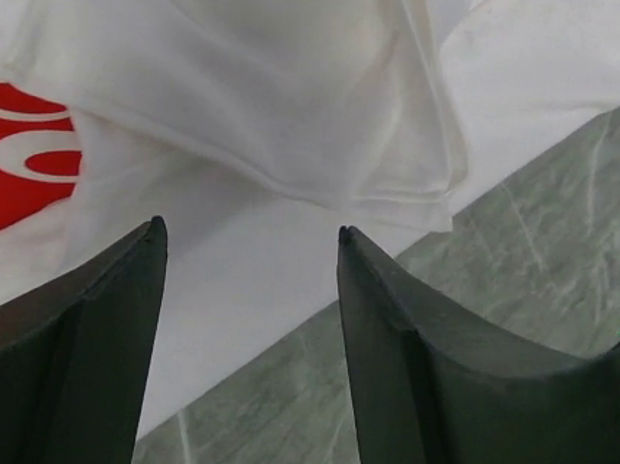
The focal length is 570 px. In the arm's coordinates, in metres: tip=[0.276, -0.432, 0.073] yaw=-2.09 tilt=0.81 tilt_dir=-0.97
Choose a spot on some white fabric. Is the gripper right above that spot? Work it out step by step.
White fabric: pixel (301, 26)
Going straight down, the gripper lands at: (190, 195)
Offset right in the picture ≈ 0.040 m
Offset up in the picture ≈ 0.059 m
Picture right, in the arm's axes = (cos(yaw), sin(yaw)) = (cos(-2.09), sin(-2.09)) = (-0.496, -0.868)
Picture up, in the arm's axes = (-sin(yaw), cos(yaw)) = (0.868, -0.496)
Move = offset right × picture right + offset up × picture up = 0.040 × (-0.496, -0.868) + 0.059 × (0.868, -0.496) = (0.031, -0.064) m
Target = tip + move = (0.276, -0.432) + (0.031, -0.064) = (0.307, -0.496) m
Distance to move = √(0.031² + (-0.064)²) = 0.071 m
Lined up (within 0.02 m)? 0.071 ≥ 0.02, so no
